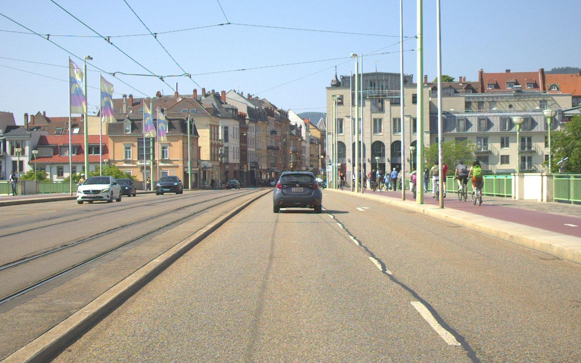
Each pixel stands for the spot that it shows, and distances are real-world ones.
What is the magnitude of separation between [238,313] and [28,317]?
215 cm

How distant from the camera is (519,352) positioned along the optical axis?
8.71m

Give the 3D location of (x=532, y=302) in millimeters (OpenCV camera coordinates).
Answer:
(2791, 1379, 11979)

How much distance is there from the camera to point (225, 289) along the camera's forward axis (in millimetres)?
12805

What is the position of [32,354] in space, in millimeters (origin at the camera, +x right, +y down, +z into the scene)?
(-1941, 1293, 7822)

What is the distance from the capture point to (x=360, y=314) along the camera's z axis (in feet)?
35.1

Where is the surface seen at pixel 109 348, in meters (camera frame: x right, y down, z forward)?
(-1.50, 1.37, 8.60)

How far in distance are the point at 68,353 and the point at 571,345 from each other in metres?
4.27

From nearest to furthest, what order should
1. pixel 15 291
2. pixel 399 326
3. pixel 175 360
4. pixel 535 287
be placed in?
pixel 175 360 → pixel 399 326 → pixel 15 291 → pixel 535 287

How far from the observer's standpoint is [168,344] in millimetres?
8833

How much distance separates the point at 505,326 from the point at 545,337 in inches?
31.0

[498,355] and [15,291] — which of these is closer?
[498,355]

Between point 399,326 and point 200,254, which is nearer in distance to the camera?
point 399,326

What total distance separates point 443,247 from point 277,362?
1240 centimetres

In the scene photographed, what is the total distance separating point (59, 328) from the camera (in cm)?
913

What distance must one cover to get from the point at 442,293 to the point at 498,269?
326 centimetres

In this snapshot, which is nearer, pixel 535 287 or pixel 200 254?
pixel 535 287

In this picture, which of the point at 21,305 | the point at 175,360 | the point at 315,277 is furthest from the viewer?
the point at 315,277

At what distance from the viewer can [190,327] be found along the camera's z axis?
9.76 m

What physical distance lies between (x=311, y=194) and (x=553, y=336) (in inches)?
1044

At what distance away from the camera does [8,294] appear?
38.4 feet

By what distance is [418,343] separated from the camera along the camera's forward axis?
29.5ft

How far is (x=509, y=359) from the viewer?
8.30 metres
